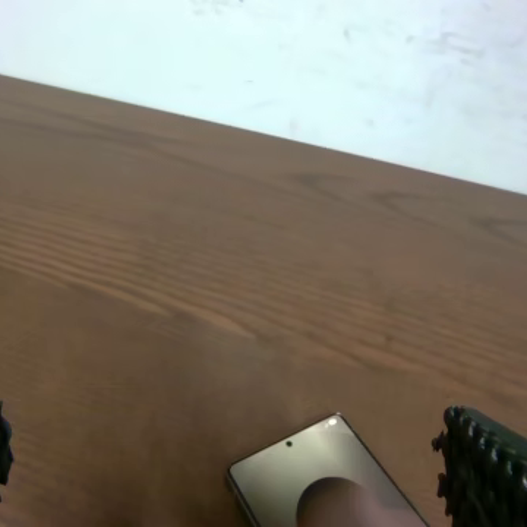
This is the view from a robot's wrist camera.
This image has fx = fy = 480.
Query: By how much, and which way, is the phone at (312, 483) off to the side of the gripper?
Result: 4.1 cm to the right.
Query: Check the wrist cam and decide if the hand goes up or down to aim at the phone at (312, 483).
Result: Down from the camera's view.
